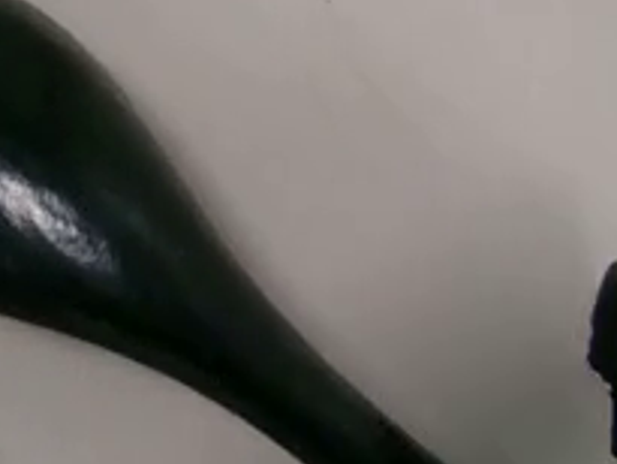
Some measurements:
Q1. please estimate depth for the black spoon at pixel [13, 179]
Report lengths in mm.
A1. About 109mm from the camera.

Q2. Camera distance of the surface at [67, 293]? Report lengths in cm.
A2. Roughly 10.9cm from the viewpoint.

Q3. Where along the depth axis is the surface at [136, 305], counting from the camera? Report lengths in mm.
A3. Looks like 109mm.

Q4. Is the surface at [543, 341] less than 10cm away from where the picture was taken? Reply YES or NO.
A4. NO

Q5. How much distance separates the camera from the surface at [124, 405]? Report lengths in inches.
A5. About 5.2in.

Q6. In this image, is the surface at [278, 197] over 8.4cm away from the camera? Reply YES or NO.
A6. YES

